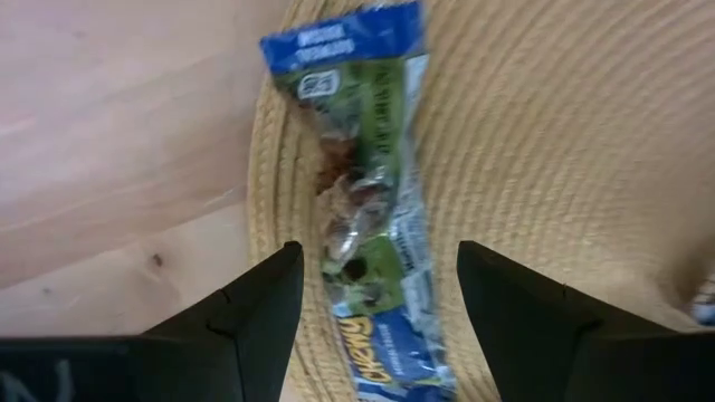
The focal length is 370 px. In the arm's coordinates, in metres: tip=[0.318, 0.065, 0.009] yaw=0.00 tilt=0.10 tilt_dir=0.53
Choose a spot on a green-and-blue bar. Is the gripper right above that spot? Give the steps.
Green-and-blue bar: at (374, 212)
Going straight down, the gripper lands at: (389, 257)
Offset right in the picture ≈ -0.005 m
Offset up in the picture ≈ 0.015 m
Picture right, in the arm's axes = (cos(yaw), sin(yaw)) = (cos(0.00), sin(0.00)) = (1.000, 0.000)
Picture up, in the arm's axes = (-sin(yaw), cos(yaw)) = (0.000, 1.000)
Move = offset right · picture right + offset up · picture up = -0.005 · (1.000, 0.000) + 0.015 · (0.000, 1.000) = (-0.005, 0.015) m
Goal = tip + move = (0.318, 0.065) + (-0.005, 0.015) = (0.313, 0.080) m
Distance to move = √((-0.005)² + 0.015²) = 0.016 m
Lined up (within 0.02 m)? 0.016 < 0.02, so yes
